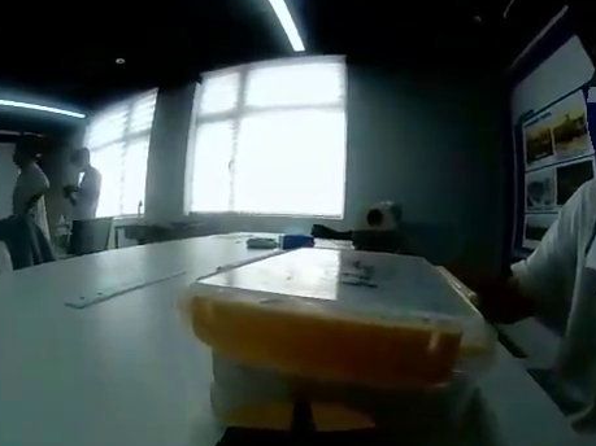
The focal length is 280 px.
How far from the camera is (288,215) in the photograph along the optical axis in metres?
2.701

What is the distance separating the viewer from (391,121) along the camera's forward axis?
2.419 metres

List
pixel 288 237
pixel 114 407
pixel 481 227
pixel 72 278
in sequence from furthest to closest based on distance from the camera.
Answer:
1. pixel 481 227
2. pixel 288 237
3. pixel 72 278
4. pixel 114 407

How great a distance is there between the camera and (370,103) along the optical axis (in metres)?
2.483

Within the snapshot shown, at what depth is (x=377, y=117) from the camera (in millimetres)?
2464

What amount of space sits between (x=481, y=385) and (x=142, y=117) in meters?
4.313

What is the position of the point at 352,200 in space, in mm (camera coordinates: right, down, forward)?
(502, -218, 2534)

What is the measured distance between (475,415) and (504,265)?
2581 millimetres

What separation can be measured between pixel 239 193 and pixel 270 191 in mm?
356

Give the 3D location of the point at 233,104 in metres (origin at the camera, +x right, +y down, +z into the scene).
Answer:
(-0.748, -1.404, 2.943)

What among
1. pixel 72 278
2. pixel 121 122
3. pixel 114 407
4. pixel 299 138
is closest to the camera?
pixel 114 407

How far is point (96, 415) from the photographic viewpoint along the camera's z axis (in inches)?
4.56

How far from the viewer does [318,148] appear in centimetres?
267.0

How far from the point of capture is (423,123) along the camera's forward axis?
2.313m

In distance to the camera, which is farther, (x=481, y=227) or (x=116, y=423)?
(x=481, y=227)

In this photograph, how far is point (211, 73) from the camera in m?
3.042

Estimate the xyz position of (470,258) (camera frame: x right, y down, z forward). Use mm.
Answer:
(1585, 267, 2165)

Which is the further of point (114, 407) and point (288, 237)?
point (288, 237)

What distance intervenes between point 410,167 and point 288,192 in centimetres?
120.3

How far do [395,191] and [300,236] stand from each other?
61.36 inches

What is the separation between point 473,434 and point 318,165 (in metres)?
2.653

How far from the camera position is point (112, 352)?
0.207m

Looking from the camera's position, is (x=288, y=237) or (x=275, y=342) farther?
(x=288, y=237)
